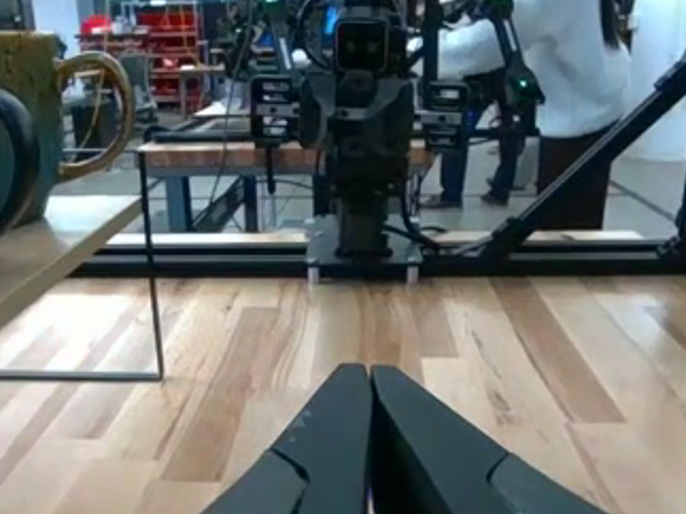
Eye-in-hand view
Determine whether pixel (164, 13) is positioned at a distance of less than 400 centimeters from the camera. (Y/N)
N
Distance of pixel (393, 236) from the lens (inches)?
32.5 inches
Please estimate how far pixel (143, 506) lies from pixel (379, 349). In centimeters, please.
26.3 centimeters
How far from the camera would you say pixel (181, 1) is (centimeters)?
467.2 centimeters
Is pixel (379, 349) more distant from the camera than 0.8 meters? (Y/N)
N
